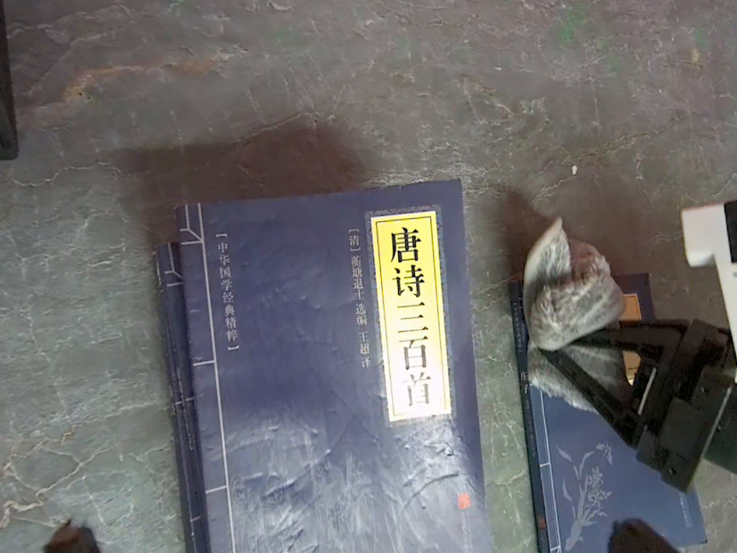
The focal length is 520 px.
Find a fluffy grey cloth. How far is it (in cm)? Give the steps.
Position in the image: (573, 294)
Endpoints: (527, 317), (622, 311)
Apparent span = √((622 − 527)² + (317 − 311)²) = 95 px
Actual span ≈ 5.9 cm
Depth = focal length × actual span / apparent span = 520 × 5.9 / 95 = 32.3 cm
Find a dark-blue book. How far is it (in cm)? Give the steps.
Position in the image: (329, 326)
Endpoints: (196, 443), (478, 417)
Apparent span = √((478 − 196)² + (443 − 417)²) = 283 px
Actual span ≈ 12.9 cm
Depth = focal length × actual span / apparent span = 520 × 12.9 / 283 = 23.7 cm
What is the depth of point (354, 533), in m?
0.23
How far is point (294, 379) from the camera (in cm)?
23.1
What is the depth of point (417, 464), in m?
0.24
